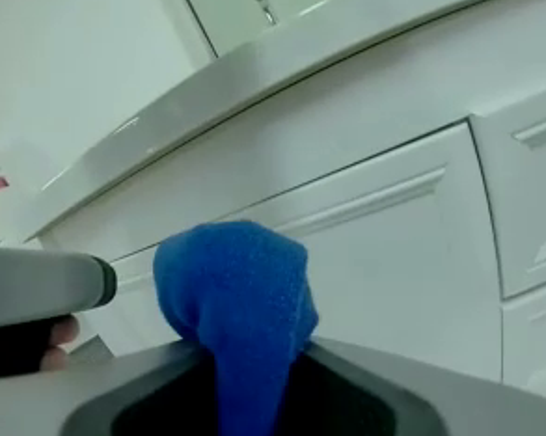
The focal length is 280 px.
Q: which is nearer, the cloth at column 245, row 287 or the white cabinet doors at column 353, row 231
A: Measured from the camera, the closer of the cloth at column 245, row 287 and the white cabinet doors at column 353, row 231 is the cloth.
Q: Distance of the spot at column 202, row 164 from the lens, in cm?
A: From the lens, the spot at column 202, row 164 is about 29.9 cm away.
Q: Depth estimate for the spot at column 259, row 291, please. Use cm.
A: Looking through the camera, the spot at column 259, row 291 is about 9.0 cm away.
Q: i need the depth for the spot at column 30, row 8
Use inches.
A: Looking through the camera, the spot at column 30, row 8 is about 31.3 in away.
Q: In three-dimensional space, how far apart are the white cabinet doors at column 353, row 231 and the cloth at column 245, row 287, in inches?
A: The Euclidean distance from the white cabinet doors at column 353, row 231 to the cloth at column 245, row 287 measures 9.0 in.
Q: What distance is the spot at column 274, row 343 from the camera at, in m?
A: The spot at column 274, row 343 has a depth from the camera of 0.085 m.
